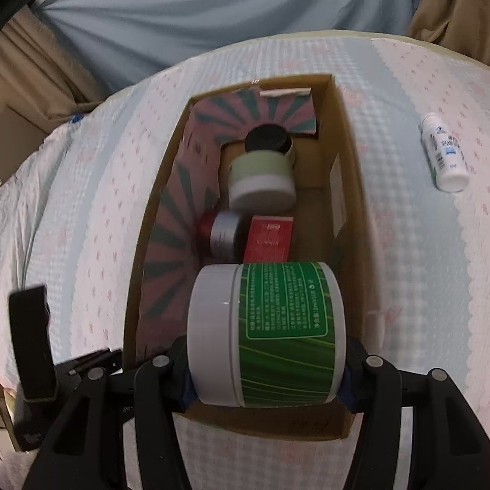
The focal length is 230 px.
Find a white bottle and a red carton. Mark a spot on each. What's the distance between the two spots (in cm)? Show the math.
White bottle: pixel (443, 154), depth ≈ 18.8 cm
Red carton: pixel (269, 239), depth ≈ 21.8 cm
Difference in the image plane ≈ 22.4 cm
Depth difference = 21.8 - 18.8 = 3.0 cm
Total distance = √(difference in the image plane² + depth difference²) = √(22.4² + 3.0²) = 22.6 cm
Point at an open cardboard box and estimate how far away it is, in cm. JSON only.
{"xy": [348, 210], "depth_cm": 15.5}
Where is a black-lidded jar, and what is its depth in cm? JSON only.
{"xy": [269, 137], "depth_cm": 23.2}
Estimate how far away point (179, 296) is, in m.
0.214
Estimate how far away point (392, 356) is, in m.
0.190
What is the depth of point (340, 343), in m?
0.072
